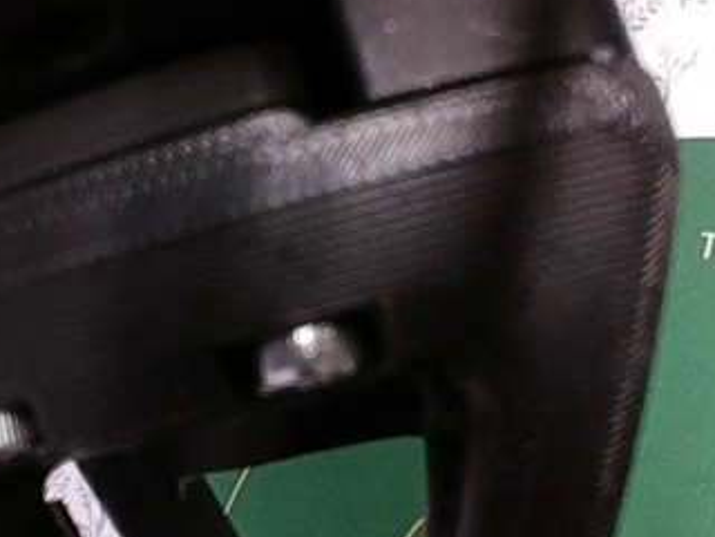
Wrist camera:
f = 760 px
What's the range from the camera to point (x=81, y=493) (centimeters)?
46.7
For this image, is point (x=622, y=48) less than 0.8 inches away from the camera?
no
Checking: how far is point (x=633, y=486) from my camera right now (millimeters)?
246
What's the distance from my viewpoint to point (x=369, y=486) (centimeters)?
31.8
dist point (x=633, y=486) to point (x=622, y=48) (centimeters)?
23.6
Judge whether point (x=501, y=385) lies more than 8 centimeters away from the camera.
no
